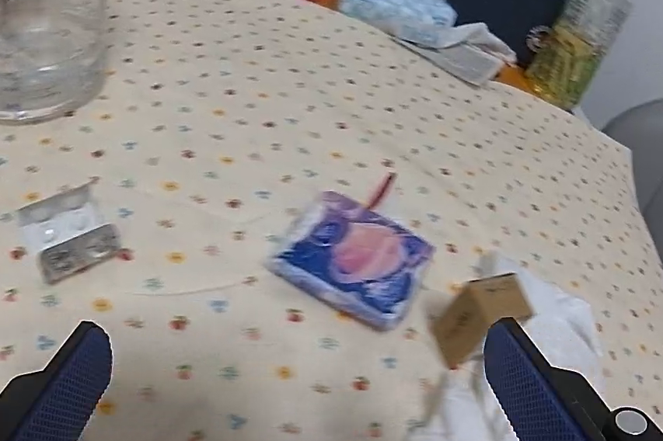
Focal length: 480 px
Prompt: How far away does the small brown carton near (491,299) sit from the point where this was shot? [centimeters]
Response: 20.7cm

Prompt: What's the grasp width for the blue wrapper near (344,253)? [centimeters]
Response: 7.3cm

